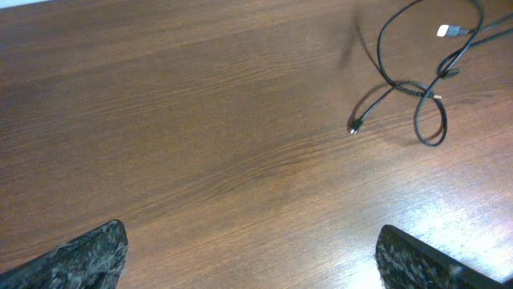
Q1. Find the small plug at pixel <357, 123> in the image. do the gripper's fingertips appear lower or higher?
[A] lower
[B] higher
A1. A

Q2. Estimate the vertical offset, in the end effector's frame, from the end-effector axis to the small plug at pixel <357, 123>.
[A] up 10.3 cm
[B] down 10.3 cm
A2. B

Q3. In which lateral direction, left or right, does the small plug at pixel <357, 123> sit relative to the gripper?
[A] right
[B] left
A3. A

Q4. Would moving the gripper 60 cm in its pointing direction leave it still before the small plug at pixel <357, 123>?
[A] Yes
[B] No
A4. B

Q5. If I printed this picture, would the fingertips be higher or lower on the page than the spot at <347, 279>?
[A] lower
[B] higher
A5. B

